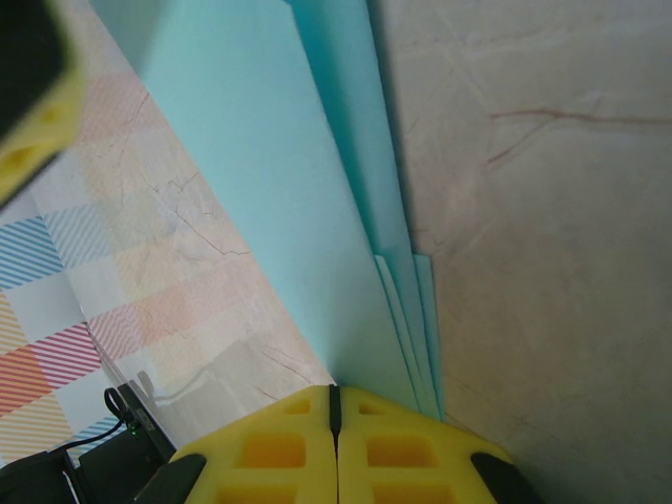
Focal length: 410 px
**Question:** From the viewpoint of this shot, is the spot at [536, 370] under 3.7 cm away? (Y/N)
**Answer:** N

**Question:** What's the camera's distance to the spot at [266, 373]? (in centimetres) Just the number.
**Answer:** 12.8

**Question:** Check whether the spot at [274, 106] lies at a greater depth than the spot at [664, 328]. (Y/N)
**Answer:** Y

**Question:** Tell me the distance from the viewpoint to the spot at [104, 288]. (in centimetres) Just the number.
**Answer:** 33.3

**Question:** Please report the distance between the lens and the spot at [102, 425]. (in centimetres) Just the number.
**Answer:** 68.1

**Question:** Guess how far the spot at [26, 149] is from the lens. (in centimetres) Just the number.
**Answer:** 6.7

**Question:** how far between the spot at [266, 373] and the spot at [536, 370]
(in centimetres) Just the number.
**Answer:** 9.0

